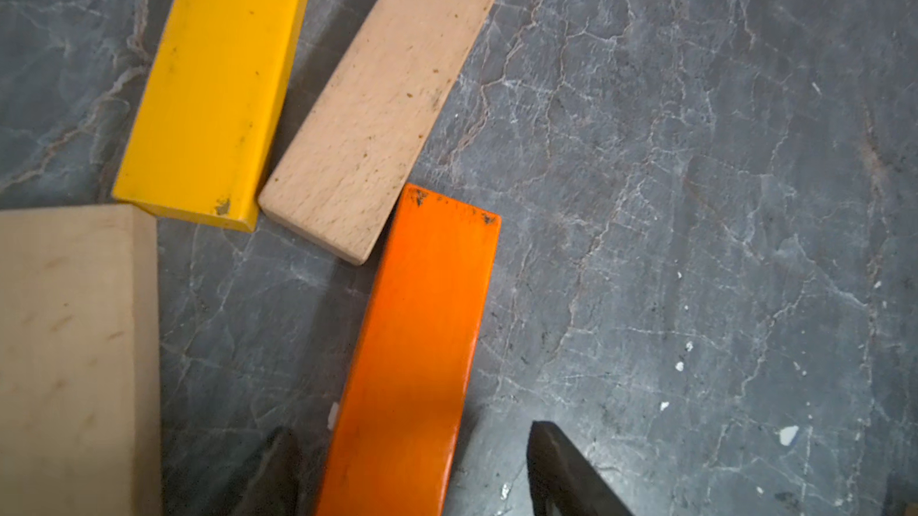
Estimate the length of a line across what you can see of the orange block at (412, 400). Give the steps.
Physical size: about 2.7 cm
Endpoints: (347, 384), (461, 413)
Size in pixels = sqrt((461 - 347)^2 + (413 - 384)^2) = 118 px
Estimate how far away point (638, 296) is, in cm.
12.7
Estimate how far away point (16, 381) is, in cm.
7.8
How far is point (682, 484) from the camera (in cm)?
11.9
